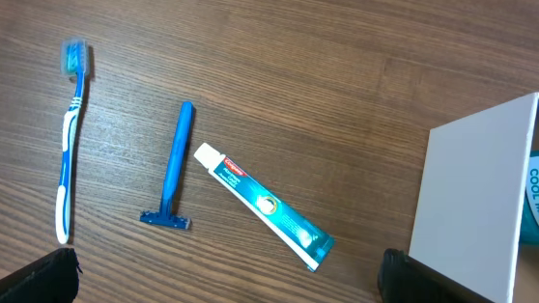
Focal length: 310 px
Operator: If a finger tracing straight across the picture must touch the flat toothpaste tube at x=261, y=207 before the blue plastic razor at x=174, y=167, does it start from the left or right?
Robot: right
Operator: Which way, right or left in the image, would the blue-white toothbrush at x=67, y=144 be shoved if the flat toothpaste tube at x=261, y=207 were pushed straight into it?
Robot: left
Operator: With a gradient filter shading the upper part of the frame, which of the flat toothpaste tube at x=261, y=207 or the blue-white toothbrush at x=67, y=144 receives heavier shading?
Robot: the blue-white toothbrush
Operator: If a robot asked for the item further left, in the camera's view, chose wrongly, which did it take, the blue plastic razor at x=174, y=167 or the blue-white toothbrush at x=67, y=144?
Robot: the blue plastic razor
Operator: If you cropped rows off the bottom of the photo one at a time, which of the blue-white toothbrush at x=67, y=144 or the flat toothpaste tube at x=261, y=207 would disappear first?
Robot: the flat toothpaste tube
